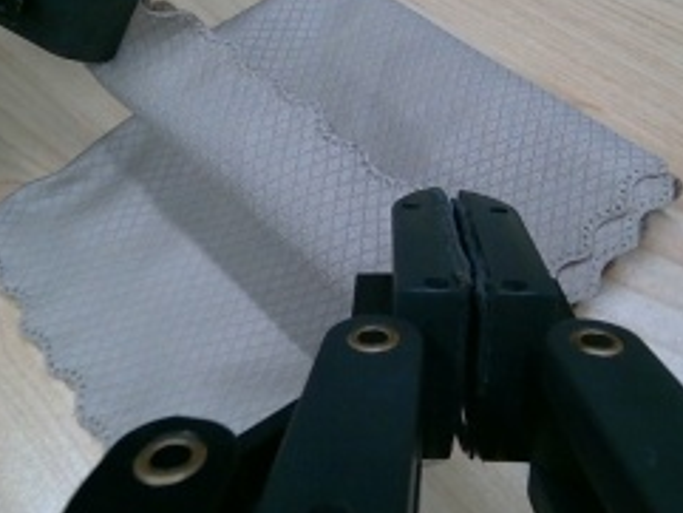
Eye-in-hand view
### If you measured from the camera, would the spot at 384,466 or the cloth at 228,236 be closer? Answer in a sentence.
In this photo, of the spot at 384,466 and the cloth at 228,236, the one closer to the camera is the spot at 384,466.

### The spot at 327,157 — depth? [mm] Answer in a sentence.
The spot at 327,157 has a depth from the camera of 116 mm.

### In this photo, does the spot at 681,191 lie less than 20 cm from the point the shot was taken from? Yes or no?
Yes

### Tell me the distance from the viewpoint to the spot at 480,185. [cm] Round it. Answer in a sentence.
The z-distance from the camera to the spot at 480,185 is 13 cm.

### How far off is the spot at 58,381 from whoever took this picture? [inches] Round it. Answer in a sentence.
The depth of the spot at 58,381 is 6 in.

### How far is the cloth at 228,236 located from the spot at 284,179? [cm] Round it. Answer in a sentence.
Measured in 3D, the distance from the cloth at 228,236 to the spot at 284,179 is 5 cm.

